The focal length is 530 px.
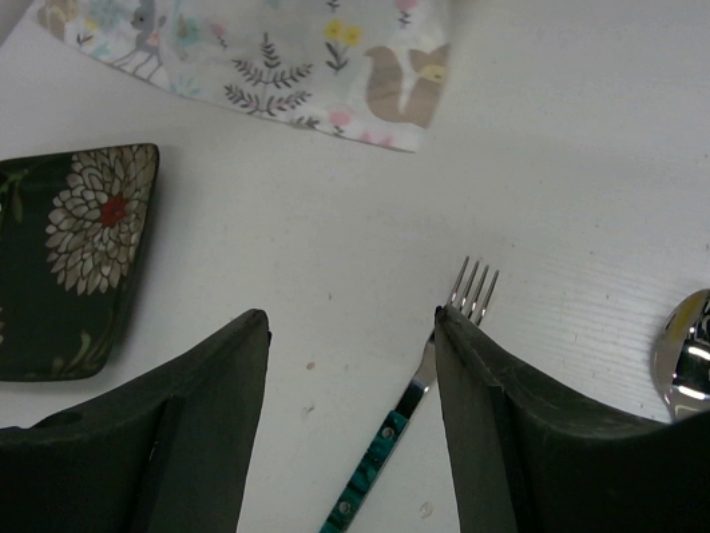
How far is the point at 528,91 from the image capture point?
0.351 m

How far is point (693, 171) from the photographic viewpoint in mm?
295

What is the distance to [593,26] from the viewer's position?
352 millimetres

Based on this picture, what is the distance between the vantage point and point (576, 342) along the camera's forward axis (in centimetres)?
28.8

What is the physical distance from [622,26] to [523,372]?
1.125ft

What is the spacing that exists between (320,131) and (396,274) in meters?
0.135

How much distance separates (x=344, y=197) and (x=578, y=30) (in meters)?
0.199

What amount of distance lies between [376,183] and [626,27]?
19.8cm

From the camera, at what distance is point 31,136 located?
0.522 metres

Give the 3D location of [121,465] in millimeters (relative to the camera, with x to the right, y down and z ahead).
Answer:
(-28, 24, 64)

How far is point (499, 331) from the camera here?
304mm

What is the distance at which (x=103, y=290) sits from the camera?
404mm

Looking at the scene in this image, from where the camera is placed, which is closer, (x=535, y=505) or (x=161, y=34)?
(x=535, y=505)

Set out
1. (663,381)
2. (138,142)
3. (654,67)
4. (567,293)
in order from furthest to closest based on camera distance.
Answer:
(138,142) > (654,67) > (567,293) > (663,381)

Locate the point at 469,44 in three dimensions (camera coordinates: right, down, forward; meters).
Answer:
(0.085, -0.164, 0.382)

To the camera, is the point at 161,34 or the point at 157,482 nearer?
the point at 157,482

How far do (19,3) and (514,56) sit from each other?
0.602 m

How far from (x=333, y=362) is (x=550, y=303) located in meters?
0.135

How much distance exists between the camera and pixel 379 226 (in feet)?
1.163

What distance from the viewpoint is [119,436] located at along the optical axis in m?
0.066

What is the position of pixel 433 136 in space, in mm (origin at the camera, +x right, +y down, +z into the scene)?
(55, -90, 364)

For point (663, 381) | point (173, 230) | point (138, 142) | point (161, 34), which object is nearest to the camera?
point (663, 381)

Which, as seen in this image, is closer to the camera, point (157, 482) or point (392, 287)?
point (157, 482)
